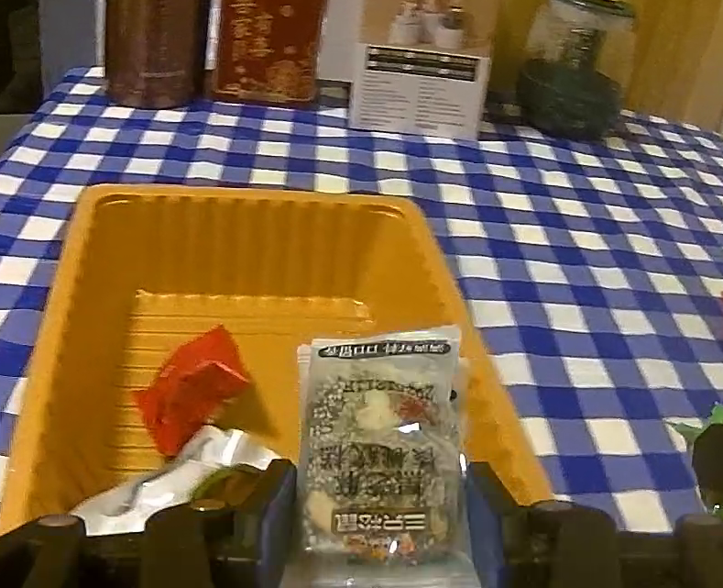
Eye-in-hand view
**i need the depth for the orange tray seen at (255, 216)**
42.1 centimetres.

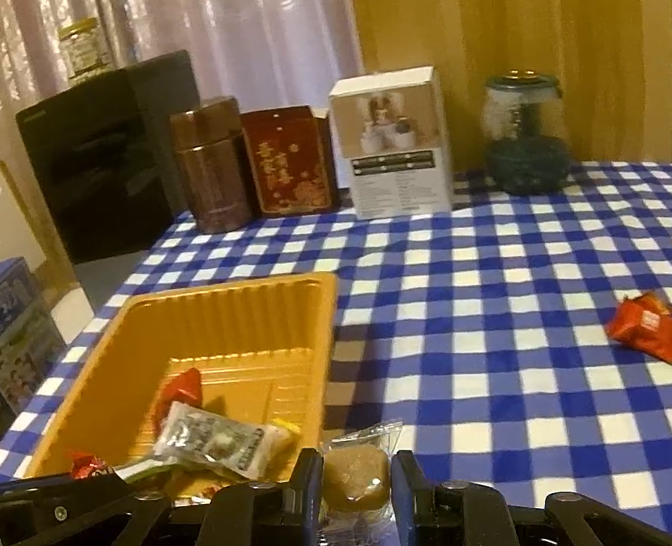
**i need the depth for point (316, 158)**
71.8 centimetres.

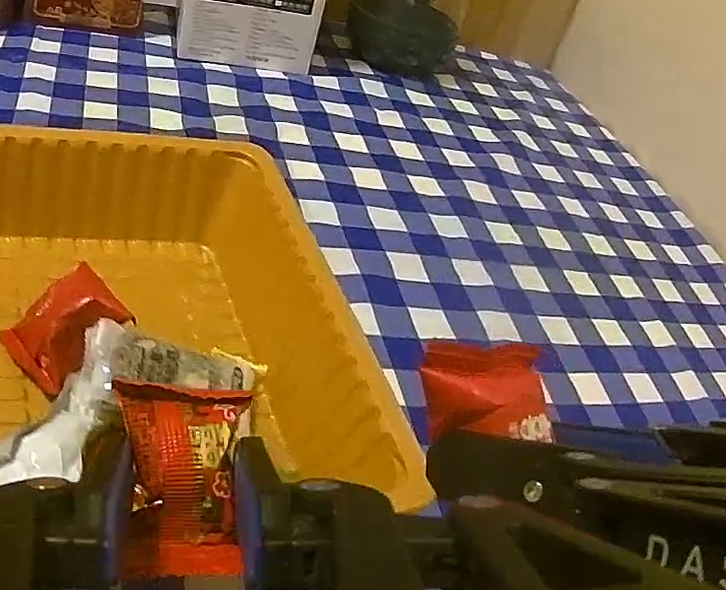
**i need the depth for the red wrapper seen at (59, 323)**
33.3 centimetres.

